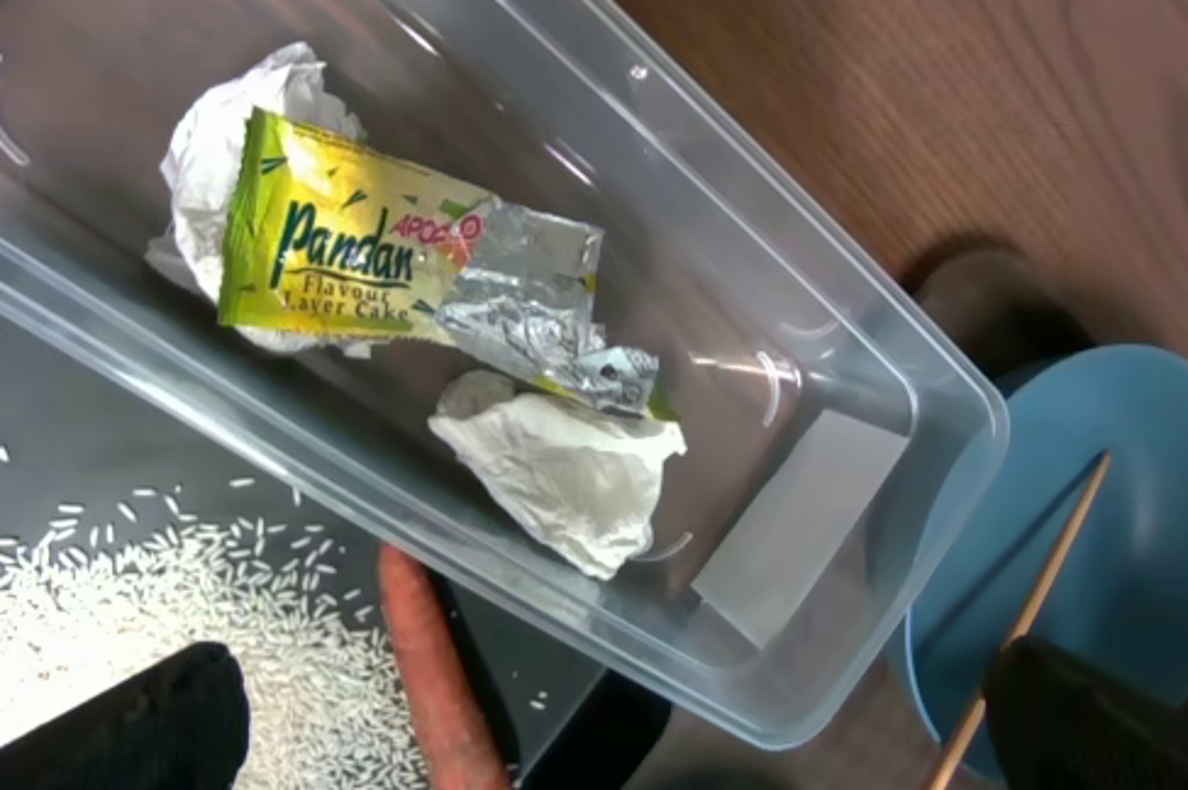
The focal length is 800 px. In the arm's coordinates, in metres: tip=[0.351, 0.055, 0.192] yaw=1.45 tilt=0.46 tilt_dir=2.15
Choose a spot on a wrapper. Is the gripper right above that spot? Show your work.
Wrapper: pixel (386, 254)
Going straight down, the gripper lands at: (405, 409)
Gap right in the image ≈ -0.007 m
Gap up in the image ≈ 0.052 m
Image right, in the arm's axes = (cos(yaw), sin(yaw)) = (cos(1.45), sin(1.45)) = (0.121, 0.993)
Image up, in the arm's axes = (-sin(yaw), cos(yaw)) = (-0.993, 0.121)
Move = gap right × image right + gap up × image up = -0.007 × (0.121, 0.993) + 0.052 × (-0.993, 0.121) = (-0.052, -0.001) m
New position = tip + move = (0.351, 0.055) + (-0.052, -0.001) = (0.299, 0.054) m
Distance to move = √((-0.052)² + (-0.001)²) = 0.052 m
Lined up (within 0.02 m)? 0.052 ≥ 0.02, so no
